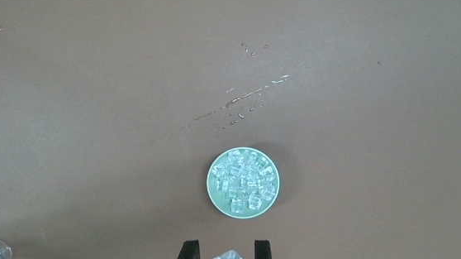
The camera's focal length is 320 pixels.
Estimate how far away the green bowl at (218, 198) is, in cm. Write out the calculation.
Physical size ≈ 13.5 cm
Edge pixels: (217, 157), (268, 208)
Size in pixels = √((268 - 217)² + (208 - 157)²) = 72 px
Distance from the camera = focal length · physical size / size in pixels = 320 · 13.5 / 72 = 60.0 cm
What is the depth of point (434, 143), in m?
0.637
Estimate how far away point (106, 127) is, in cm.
63.2
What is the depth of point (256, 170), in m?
0.610
